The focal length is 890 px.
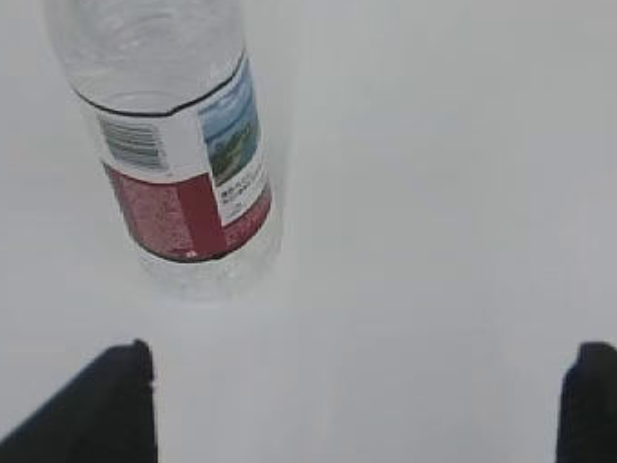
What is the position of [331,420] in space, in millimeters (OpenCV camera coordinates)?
(9, 74, 353)

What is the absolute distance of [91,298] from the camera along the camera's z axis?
39.3 cm

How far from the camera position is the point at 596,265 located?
1.267ft

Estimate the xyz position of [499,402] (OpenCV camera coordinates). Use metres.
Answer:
(0.076, 0.068, 0.353)

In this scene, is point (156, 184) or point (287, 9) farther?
point (287, 9)

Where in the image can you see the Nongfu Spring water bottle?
(156, 60)

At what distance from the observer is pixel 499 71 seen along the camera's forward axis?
1.504ft

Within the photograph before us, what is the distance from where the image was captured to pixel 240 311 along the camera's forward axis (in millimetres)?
384

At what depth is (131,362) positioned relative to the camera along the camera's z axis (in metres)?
0.112

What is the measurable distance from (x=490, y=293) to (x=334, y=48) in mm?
170

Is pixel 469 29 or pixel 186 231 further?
pixel 469 29

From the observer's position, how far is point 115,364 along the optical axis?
11.1 centimetres

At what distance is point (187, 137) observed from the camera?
0.984ft

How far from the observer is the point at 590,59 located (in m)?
0.460

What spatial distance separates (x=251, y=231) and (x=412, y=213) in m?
0.087

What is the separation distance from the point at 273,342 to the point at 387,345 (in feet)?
0.156

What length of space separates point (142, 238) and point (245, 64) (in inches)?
3.46
